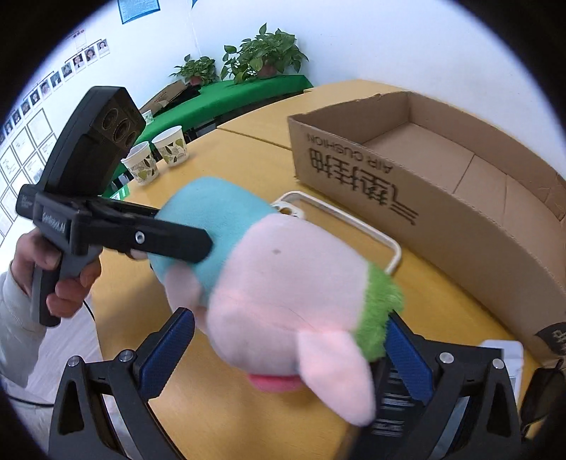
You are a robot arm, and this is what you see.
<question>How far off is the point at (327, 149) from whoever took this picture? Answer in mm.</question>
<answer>Estimated at 186 millimetres.</answer>
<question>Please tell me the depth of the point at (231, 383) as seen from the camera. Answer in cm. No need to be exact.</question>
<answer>14 centimetres from the camera.</answer>
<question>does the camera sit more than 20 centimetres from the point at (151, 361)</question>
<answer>No</answer>
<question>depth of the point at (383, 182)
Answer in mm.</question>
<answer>It's roughly 159 millimetres from the lens.</answer>
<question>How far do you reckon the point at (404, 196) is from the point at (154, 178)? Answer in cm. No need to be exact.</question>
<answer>~43 centimetres</answer>
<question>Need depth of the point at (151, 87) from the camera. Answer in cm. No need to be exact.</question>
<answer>About 137 centimetres from the camera.</answer>
